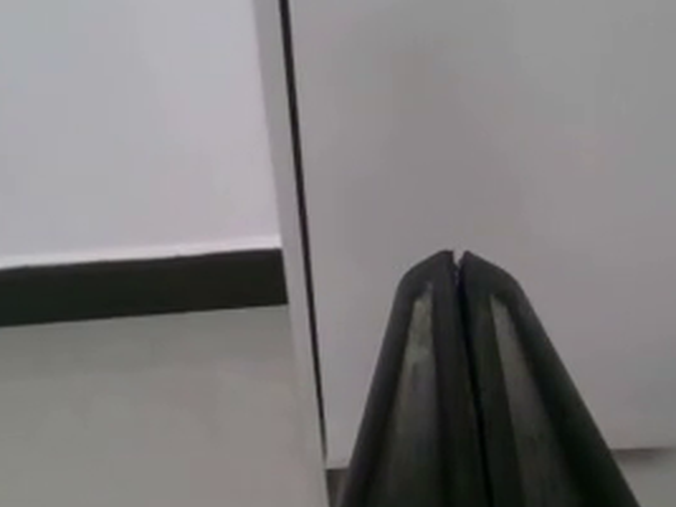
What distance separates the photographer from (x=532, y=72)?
363 millimetres

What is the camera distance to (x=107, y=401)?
0.778m

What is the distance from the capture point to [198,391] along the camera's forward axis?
784 millimetres

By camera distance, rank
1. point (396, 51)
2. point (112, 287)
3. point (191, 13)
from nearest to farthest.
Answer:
point (396, 51) → point (191, 13) → point (112, 287)

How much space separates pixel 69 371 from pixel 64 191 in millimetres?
177

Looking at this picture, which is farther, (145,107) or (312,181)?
(145,107)

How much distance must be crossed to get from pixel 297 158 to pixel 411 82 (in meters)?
0.065

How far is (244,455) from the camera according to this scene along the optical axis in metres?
0.742

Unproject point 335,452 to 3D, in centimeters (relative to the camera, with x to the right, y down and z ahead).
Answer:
(-0.3, 13.8, 55.9)

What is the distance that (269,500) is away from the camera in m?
0.716

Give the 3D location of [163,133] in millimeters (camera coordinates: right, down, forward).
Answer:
(-148, -100, 712)

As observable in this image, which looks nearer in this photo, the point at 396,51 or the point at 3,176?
the point at 396,51

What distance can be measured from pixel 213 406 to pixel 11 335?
0.722 feet

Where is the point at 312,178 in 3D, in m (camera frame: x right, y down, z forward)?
(-0.012, -0.035, 0.395)

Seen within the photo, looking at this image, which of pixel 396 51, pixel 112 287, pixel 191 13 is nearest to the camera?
pixel 396 51

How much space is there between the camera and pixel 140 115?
70.0 cm

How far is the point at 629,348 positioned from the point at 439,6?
0.273 m

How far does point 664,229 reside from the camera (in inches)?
17.10

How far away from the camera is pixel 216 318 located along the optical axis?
0.839 metres

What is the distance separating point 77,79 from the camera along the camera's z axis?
67.3 centimetres

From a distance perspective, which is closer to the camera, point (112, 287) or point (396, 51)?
point (396, 51)

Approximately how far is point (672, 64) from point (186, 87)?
0.422 meters

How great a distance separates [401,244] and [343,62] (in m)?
0.112
